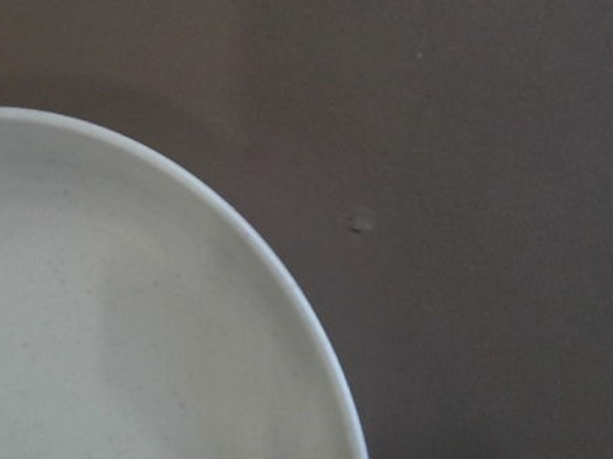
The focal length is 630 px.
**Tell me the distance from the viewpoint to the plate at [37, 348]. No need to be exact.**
approx. 7 inches

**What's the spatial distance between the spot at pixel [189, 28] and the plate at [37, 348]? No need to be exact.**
approx. 4 inches

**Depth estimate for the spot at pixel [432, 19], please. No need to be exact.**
approx. 6 inches

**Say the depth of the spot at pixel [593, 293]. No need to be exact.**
approx. 6 inches

